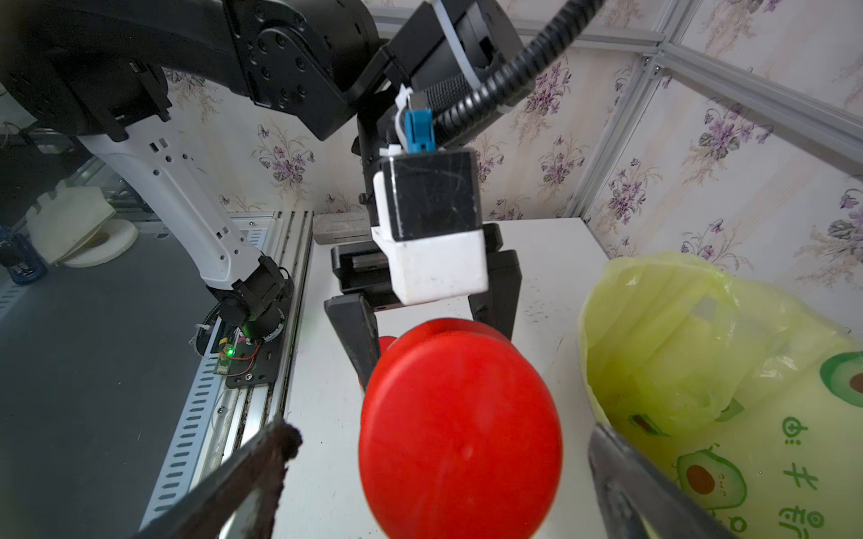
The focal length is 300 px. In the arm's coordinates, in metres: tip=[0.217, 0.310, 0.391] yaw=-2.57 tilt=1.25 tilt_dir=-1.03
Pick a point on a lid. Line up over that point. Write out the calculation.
Lid: pixel (459, 429)
Where the gripper would land: (436, 440)
Gap right in the picture ~ 0.007 m
Gap up in the picture ~ 0.003 m
Picture right, in the arm's axes = (cos(yaw), sin(yaw)) = (cos(-2.57), sin(-2.57)) = (-0.841, -0.541)
Picture up, in the arm's axes = (-sin(yaw), cos(yaw)) = (0.541, -0.841)
Move = gap right * picture right + gap up * picture up = 0.007 * (-0.841, -0.541) + 0.003 * (0.541, -0.841) = (-0.004, -0.006) m
Target = tip + move = (0.217, 0.310) + (-0.004, -0.006) = (0.213, 0.304) m
Length of the move = sqrt((-0.004)**2 + (-0.006)**2) = 0.007 m
Lined up before the move (within 0.02 m)? 0.007 < 0.02, so yes
